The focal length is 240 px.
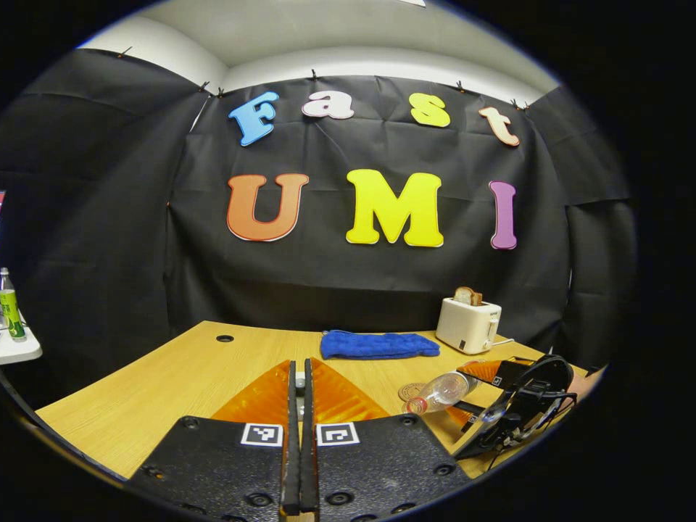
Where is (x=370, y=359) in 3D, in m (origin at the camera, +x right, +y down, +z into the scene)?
(0.070, 0.299, 0.571)

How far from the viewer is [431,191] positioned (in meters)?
0.788

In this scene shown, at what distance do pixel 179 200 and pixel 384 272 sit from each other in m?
0.840

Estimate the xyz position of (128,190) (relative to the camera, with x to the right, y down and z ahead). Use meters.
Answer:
(-0.739, -0.298, 0.494)

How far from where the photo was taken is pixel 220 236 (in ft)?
2.414

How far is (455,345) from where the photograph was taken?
631 millimetres

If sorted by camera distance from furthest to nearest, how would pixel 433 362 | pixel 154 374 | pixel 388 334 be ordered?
pixel 388 334, pixel 433 362, pixel 154 374

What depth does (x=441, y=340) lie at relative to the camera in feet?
2.363

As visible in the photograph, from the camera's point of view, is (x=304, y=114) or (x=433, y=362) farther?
(x=304, y=114)

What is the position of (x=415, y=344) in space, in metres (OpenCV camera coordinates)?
(0.216, 0.279, 0.644)

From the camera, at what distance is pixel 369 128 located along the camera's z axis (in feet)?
2.586

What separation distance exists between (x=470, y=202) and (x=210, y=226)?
3.242ft

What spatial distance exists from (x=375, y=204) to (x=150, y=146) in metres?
0.919

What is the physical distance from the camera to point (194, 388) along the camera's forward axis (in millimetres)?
297

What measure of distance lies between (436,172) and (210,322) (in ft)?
3.452

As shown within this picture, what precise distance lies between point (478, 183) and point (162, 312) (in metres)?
1.368

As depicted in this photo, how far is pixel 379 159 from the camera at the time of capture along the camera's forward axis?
2.586 ft

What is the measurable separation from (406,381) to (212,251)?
2.518 ft

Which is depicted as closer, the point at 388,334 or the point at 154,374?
the point at 154,374

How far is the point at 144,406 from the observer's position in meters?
0.186

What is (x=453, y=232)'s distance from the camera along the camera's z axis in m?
0.782

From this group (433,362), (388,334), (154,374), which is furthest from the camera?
(388,334)

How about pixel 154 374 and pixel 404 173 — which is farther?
pixel 404 173
